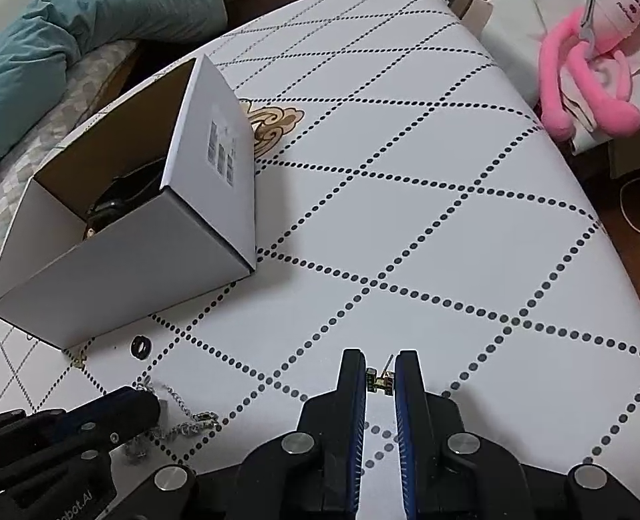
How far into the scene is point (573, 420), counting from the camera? 0.116m from the camera.
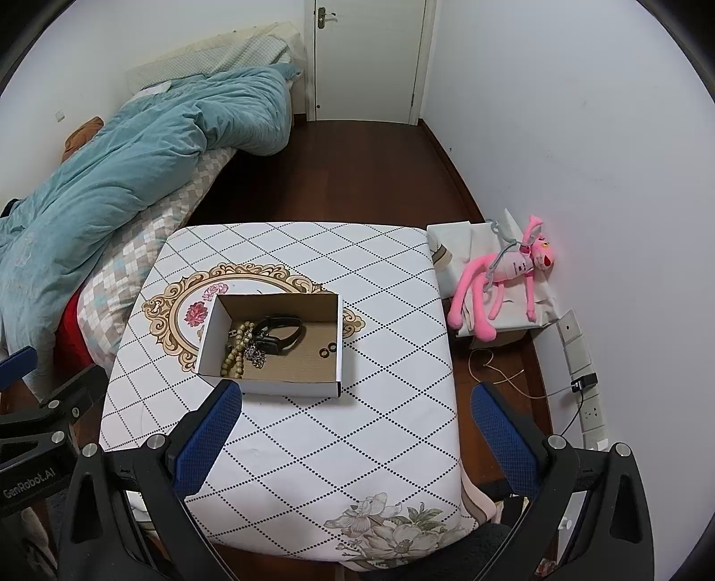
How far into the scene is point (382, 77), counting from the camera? 1.611m from the camera.
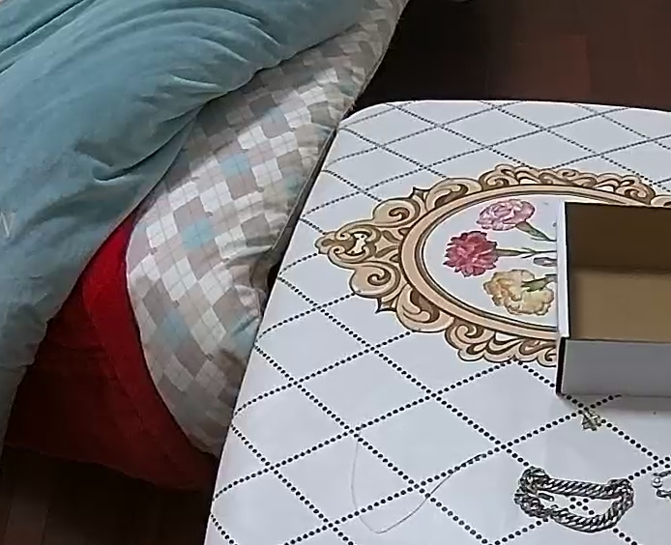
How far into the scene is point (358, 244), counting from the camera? 0.519m from the camera.
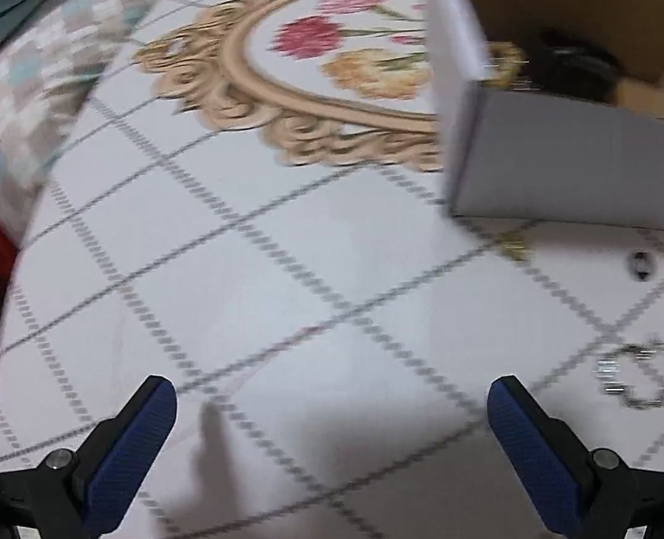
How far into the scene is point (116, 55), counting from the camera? 0.230m from the camera.
